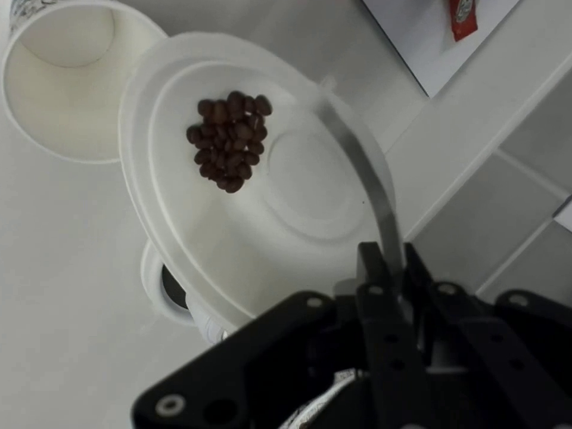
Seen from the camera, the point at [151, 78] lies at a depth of 18.9 centimeters.
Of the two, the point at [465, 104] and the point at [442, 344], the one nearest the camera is the point at [442, 344].
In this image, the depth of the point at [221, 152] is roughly 22.5 centimeters.
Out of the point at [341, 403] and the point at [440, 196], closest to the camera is the point at [341, 403].
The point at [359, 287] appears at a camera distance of 13.1 centimeters.
